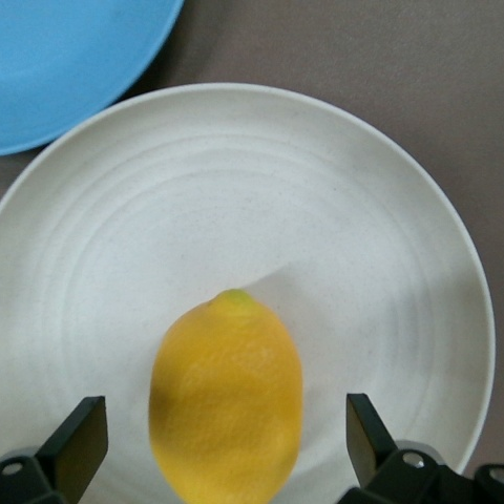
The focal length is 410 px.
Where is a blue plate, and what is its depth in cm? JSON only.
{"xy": [12, 72], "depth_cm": 17.8}
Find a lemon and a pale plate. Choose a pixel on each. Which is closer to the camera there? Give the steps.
Lemon: pixel (226, 380), depth ≈ 15.0 cm
Pale plate: pixel (189, 193), depth ≈ 18.4 cm
Compare the depths: 15.0 < 18.4
Closer: lemon
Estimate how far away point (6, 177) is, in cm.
19.5
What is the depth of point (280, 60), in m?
0.183
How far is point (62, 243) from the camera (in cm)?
17.7
